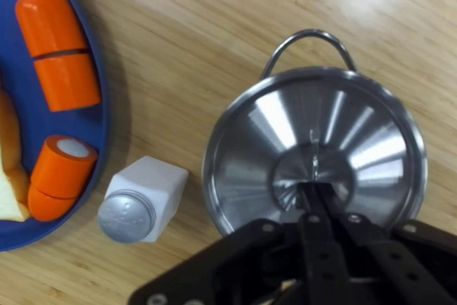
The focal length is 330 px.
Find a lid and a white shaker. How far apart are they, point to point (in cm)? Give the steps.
Lid: pixel (244, 159), depth ~ 18.8 cm
White shaker: pixel (144, 195), depth ~ 18.7 cm
Difference across the image ~ 5.9 cm
Depth difference = 18.8 - 18.7 = 0.1 cm
Straight-line distance = sqrt(difference across the image**2 + depth difference**2) = sqrt(5.9**2 + 0.1**2) = 5.9 cm
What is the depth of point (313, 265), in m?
0.093
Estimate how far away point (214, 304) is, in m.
0.087
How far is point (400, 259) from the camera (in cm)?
9.6
